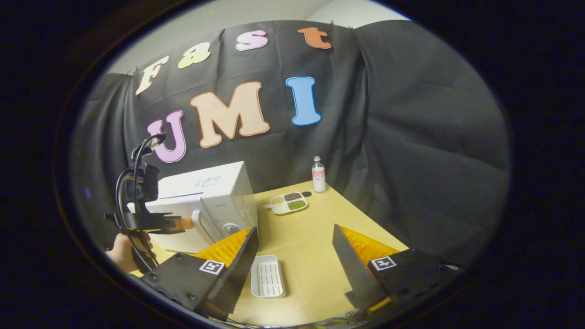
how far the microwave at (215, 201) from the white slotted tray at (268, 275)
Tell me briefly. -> That's roughly 251 mm.
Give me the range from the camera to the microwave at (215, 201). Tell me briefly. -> About 288 mm.
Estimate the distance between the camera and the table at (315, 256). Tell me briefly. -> I'd estimate 330 mm.
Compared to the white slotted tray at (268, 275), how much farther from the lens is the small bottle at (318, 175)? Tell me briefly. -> Looks like 373 mm.
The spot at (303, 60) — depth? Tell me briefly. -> I'd estimate 575 mm.
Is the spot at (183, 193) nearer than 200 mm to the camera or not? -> no
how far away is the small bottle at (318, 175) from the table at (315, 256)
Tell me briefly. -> Roughly 397 mm in a straight line.
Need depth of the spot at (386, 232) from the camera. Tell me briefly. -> 336 mm or so.
